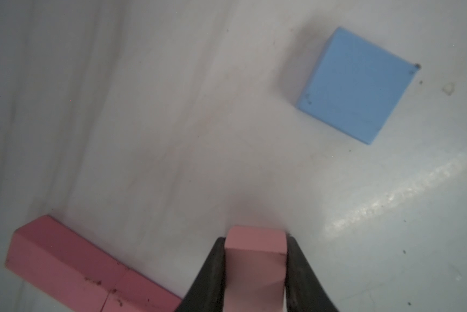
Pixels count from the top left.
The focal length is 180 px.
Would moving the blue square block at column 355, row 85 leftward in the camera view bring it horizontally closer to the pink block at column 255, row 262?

yes

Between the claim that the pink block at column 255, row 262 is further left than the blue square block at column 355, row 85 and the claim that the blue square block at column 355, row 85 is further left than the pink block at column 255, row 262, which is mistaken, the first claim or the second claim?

the second claim

